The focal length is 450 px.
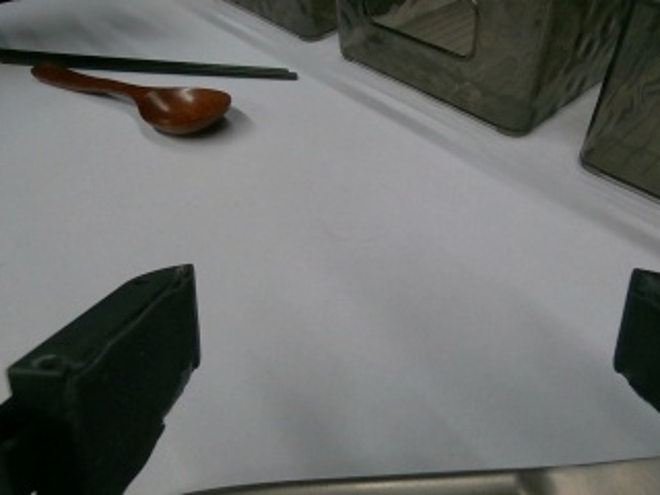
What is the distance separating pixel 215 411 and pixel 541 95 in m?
0.205

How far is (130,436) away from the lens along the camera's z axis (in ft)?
0.216

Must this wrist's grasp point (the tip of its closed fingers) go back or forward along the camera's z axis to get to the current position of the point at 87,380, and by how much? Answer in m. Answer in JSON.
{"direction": "back", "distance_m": 0.054}

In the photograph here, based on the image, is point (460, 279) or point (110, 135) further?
point (110, 135)

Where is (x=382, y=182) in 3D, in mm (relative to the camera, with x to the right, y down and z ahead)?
(26, -31, 215)

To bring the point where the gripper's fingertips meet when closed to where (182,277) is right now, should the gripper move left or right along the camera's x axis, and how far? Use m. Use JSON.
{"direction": "left", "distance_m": 0.043}

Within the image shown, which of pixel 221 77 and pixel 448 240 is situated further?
pixel 221 77

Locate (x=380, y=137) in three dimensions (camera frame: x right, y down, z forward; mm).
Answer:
(27, -59, 240)

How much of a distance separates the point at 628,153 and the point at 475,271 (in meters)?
0.090

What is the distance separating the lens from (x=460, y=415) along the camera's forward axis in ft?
0.446

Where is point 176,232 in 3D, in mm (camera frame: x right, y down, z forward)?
(-70, -7, 211)

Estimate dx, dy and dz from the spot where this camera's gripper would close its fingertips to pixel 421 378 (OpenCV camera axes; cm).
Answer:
(1.4, 3.7, 3.5)

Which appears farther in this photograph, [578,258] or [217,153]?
[217,153]

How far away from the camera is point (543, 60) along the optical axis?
0.202m

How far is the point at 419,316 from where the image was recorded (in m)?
0.162

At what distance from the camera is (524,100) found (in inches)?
8.42

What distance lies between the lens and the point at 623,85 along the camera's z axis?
176 millimetres

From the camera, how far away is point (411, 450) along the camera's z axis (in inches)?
5.17

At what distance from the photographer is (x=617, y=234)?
0.173 metres

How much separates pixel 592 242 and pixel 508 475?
100 mm

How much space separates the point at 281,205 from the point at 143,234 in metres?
0.065

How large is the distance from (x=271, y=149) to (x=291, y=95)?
55 millimetres

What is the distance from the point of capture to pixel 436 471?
12.7 centimetres

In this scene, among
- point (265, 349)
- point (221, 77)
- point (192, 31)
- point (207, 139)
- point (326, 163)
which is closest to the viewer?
point (265, 349)

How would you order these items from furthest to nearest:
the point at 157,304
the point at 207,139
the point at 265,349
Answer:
the point at 207,139 > the point at 265,349 > the point at 157,304

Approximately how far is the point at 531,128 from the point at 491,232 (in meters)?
0.078

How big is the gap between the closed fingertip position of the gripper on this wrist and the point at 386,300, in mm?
59
